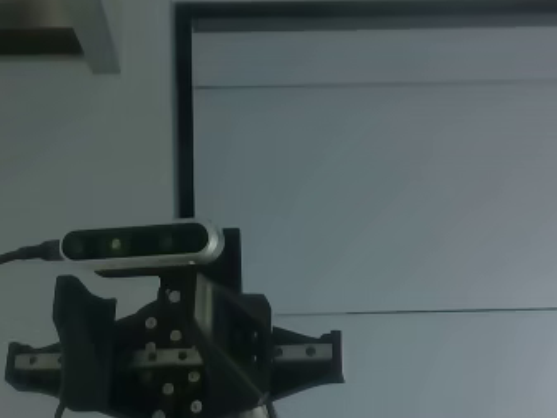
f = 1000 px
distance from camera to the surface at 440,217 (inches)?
Somewhere near 69 in.
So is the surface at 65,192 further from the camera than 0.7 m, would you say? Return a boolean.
true
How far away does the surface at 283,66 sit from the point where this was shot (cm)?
175 cm.
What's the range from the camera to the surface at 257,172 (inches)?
The camera is 68 in from the surface at 257,172.
